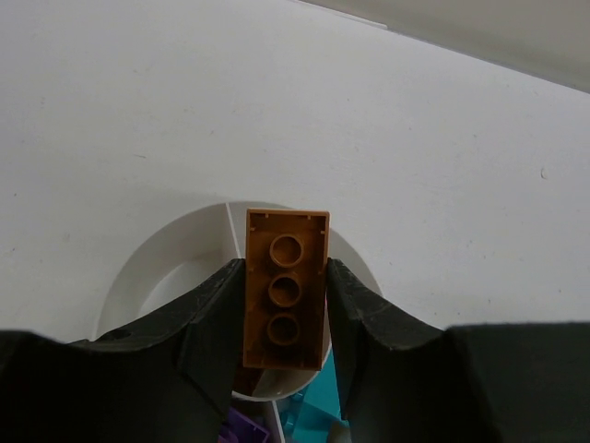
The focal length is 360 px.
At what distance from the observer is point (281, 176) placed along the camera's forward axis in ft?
1.093

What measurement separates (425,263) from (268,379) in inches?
8.66

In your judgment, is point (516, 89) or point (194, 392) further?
point (516, 89)

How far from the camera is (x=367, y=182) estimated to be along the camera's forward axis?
0.355 meters

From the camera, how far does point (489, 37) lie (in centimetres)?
50.1

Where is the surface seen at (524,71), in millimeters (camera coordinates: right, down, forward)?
(338, -231, 533)

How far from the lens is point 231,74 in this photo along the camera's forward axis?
37.3 centimetres

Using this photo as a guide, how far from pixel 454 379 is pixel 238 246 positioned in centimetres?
16.7

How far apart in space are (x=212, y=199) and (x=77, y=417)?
26.9 centimetres

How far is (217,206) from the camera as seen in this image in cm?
20.0

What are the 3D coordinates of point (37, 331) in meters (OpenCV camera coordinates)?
(-0.171, 0.069, 0.235)

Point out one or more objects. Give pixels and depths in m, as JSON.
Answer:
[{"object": "white dish", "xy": [161, 254], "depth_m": 0.204}, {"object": "brown brick", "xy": [287, 242], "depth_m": 0.139}]

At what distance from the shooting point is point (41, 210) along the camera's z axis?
268mm

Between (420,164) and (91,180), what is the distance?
312 mm

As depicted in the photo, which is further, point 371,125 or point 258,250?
point 371,125

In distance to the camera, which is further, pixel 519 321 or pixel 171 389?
pixel 519 321

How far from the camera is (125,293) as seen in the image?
0.590 ft

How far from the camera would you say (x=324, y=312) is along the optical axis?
0.140 metres
